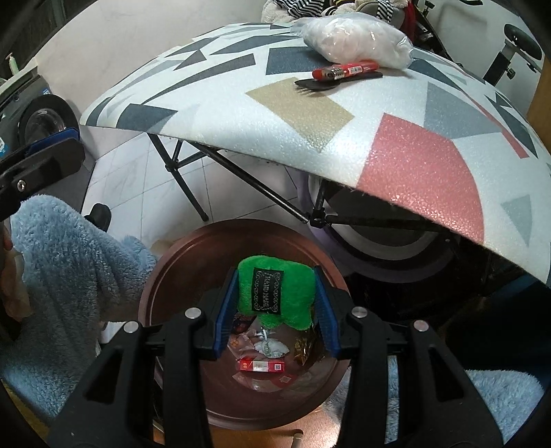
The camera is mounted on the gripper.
brown bin pixel: (165, 262)
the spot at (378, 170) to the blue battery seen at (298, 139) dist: Can't see any blue battery.
the green sponge distance from viewpoint: 0.104 m.
the spot at (162, 271) vs the spot at (364, 83) closest: The spot at (364, 83).
